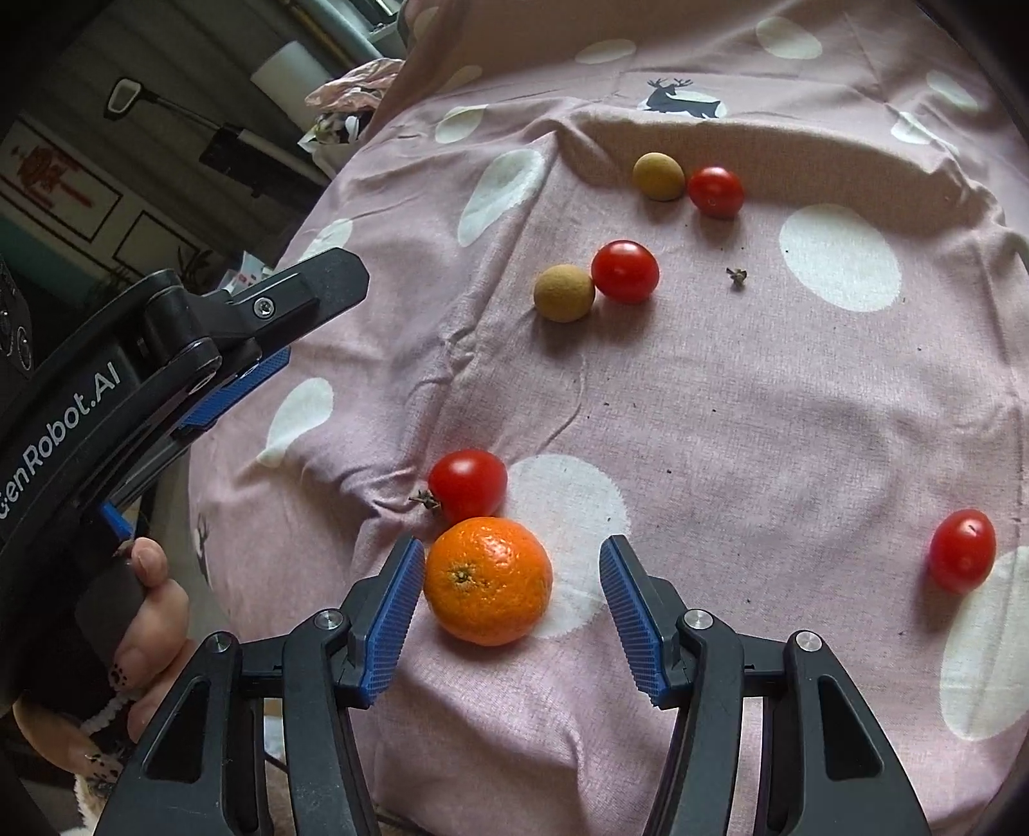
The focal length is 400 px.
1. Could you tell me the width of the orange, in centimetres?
3.8
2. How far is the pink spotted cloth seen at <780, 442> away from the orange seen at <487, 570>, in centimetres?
10.7
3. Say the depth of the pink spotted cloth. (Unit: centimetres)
11.7
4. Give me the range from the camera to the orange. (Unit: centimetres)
10.8
